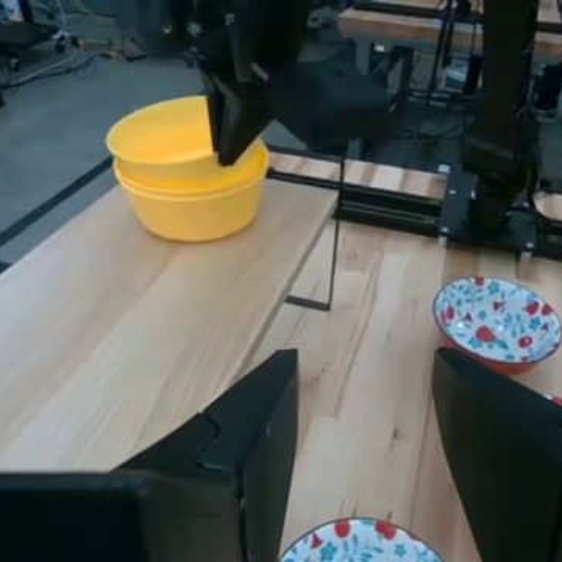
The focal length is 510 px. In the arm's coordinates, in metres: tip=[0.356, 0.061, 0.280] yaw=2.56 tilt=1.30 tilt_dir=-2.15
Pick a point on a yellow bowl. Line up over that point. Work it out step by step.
Yellow bowl: at (202, 217)
Going straight down, the gripper lands: below the image
Offset right in the image ≈ -0.104 m
Offset up in the image ≈ 0.257 m
Image right, in the arm's axes = (cos(yaw), sin(yaw)) = (cos(2.56), sin(2.56)) = (-0.836, 0.549)
Image up, in the arm's axes = (-sin(yaw), cos(yaw)) = (-0.549, -0.836)
Move = offset right × image right + offset up × image up = -0.104 × (-0.836, 0.549) + 0.257 × (-0.549, -0.836) = (-0.054, -0.272) m
New position = tip + move = (0.356, 0.061) + (-0.054, -0.272) = (0.302, -0.211) m
Distance to move = √((-0.054)² + (-0.272)²) = 0.277 m
Lined up already (within 0.02 m)? 0.277 ≥ 0.02, so no
